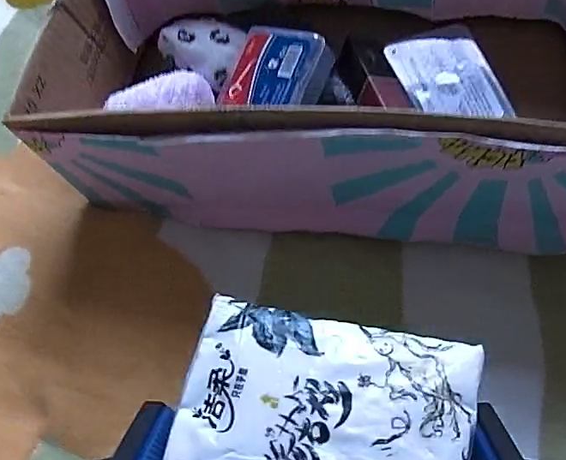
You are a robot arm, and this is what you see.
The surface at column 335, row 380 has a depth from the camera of 9 cm.
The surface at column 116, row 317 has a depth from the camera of 26 cm.
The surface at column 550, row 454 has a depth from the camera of 20 cm.
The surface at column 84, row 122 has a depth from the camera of 22 cm.
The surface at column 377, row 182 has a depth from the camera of 23 cm.
